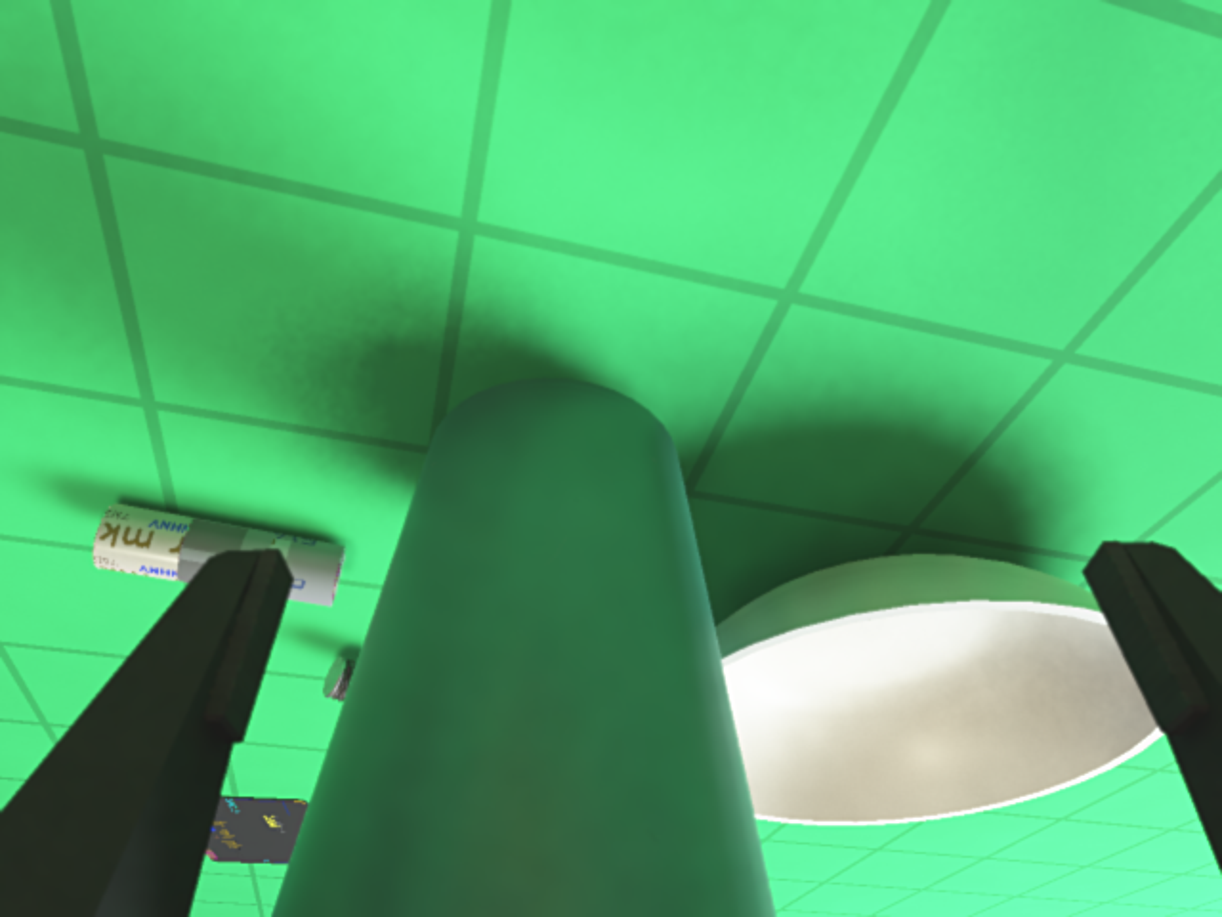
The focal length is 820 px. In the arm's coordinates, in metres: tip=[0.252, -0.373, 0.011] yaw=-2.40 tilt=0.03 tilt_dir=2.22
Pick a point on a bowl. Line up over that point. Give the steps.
Bowl: at (925, 690)
Spot straight below the gripper: (667, 297)
Gap right in the picture ≈ 0.081 m
Gap up in the picture ≈ -0.139 m
Picture right, in the arm's axes = (cos(yaw), sin(yaw)) = (cos(-2.40), sin(-2.40)) = (-0.737, -0.675)
Picture up, in the arm's axes = (-sin(yaw), cos(yaw)) = (0.675, -0.737)
Move = gap right · picture right + gap up · picture up = 0.081 · (-0.737, -0.675) + (-0.139) · (0.675, -0.737) = (-0.154, 0.048) m
New position = tip + move = (0.252, -0.373) + (-0.154, 0.048) = (0.098, -0.325) m
Distance to move = √((-0.154)² + 0.048²) = 0.161 m
Lined up already (within 0.02 m)? 0.161 ≥ 0.02, so no
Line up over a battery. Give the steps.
Battery: at (197, 539)
Spot straight below the gripper: (667, 297)
Gap right in the picture ≈ -0.100 m
Gap up in the picture ≈ -0.057 m
Picture right, in the arm's axes = (cos(yaw), sin(yaw)) = (cos(-2.40), sin(-2.40)) = (-0.737, -0.675)
Picture up, in the arm's axes = (-sin(yaw), cos(yaw)) = (0.675, -0.737)
Move = gap right · picture right + gap up · picture up = -0.100 · (-0.737, -0.675) + (-0.057) · (0.675, -0.737) = (0.035, 0.110) m
New position = tip + move = (0.252, -0.373) + (0.035, 0.110) = (0.287, -0.263) m
Distance to move = √(0.035² + 0.110²) = 0.115 m
Lined up already (within 0.02 m)? 0.115 ≥ 0.02, so no
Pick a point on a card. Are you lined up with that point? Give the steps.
Card: at (256, 830)
Spot straight below the gripper: (667, 297)
Gap right in the picture ≈ -0.162 m
Gap up in the picture ≈ -0.273 m
Picture right, in the arm's axes = (cos(yaw), sin(yaw)) = (cos(-2.40), sin(-2.40)) = (-0.737, -0.675)
Picture up, in the arm's axes = (-sin(yaw), cos(yaw)) = (0.675, -0.737)
Move = gap right · picture right + gap up · picture up = -0.162 · (-0.737, -0.675) + (-0.273) · (0.675, -0.737) = (-0.065, 0.311) m
New position = tip + move = (0.252, -0.373) + (-0.065, 0.311) = (0.187, -0.062) m
Distance to move = √((-0.065)² + 0.311²) = 0.318 m
Lined up (within 0.02 m)? 0.318 ≥ 0.02, so no
